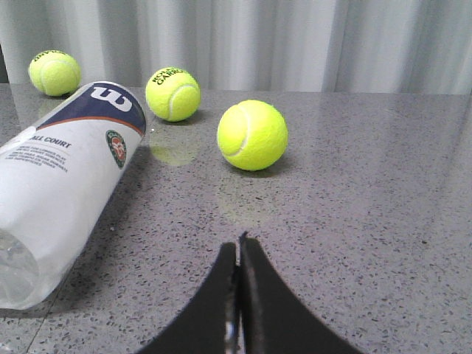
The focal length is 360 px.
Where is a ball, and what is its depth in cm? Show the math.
Pixel: (252, 134)
Edges: (252, 99), (252, 170)
Apparent size = 170 - 99 = 71 px
Real size ≈ 6.5 cm
Distance from the camera = focal length × real size / apparent size = 360 × 6.5 / 71 = 33.0 cm
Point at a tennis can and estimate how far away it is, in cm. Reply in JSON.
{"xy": [63, 185], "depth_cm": 20.3}
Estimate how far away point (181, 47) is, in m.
0.61
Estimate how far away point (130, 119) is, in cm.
31.1
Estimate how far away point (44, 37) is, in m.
0.61
